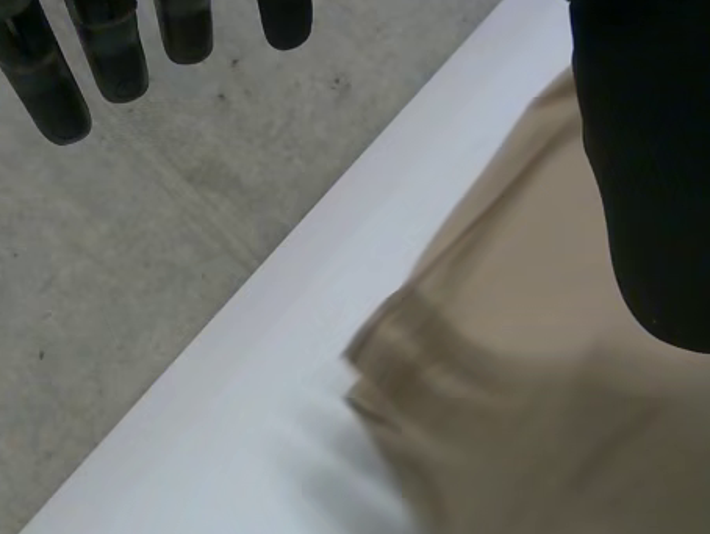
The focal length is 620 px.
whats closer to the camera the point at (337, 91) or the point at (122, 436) the point at (122, 436)
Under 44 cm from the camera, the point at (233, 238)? nope
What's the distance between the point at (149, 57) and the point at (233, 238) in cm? roughly 19.9 cm
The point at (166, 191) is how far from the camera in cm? roughly 60.8 cm
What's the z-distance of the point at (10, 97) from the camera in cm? roughly 53.8 cm
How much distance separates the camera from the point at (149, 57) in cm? roughly 59.5 cm
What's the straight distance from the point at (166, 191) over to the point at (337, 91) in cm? roughly 22.4 cm
